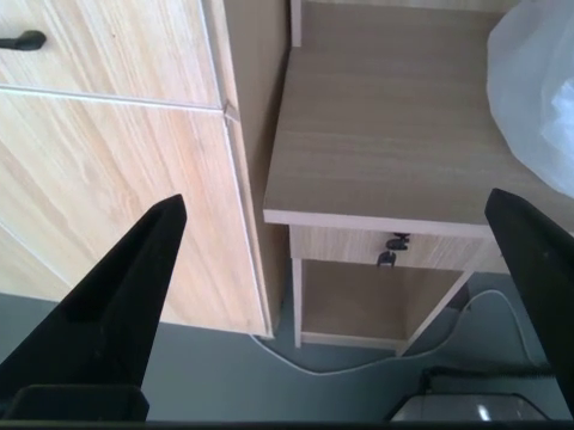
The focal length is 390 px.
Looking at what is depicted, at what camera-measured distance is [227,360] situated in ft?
3.562

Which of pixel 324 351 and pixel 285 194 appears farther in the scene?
pixel 324 351

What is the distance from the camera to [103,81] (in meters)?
0.410

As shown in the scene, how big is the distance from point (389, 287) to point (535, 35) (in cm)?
70.0

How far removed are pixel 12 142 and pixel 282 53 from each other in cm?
39.5

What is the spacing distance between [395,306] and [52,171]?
2.719 feet

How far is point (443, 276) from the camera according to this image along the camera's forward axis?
2.457 ft

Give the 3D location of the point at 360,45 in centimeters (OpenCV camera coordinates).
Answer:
(12.3, -28.3, 67.1)

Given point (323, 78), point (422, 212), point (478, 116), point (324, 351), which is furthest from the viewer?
point (324, 351)

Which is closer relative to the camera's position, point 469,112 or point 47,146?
point 47,146

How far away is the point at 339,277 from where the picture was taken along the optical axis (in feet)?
3.538

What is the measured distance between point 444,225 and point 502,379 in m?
0.810

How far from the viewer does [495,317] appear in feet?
3.733

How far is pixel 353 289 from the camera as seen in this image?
105.8cm

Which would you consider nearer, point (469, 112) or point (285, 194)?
point (285, 194)

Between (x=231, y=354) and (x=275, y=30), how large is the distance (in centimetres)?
84.8

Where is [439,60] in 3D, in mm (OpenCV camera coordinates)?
(249, -253, 651)

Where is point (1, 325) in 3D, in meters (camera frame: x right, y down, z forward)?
(-0.839, 0.326, 1.177)

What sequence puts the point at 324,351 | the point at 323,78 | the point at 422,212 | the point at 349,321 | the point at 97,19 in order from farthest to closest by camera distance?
the point at 324,351 → the point at 349,321 → the point at 323,78 → the point at 422,212 → the point at 97,19

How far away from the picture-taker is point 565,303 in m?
0.092

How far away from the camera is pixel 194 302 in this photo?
0.906m

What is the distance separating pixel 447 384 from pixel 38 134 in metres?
1.058

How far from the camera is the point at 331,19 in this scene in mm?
716
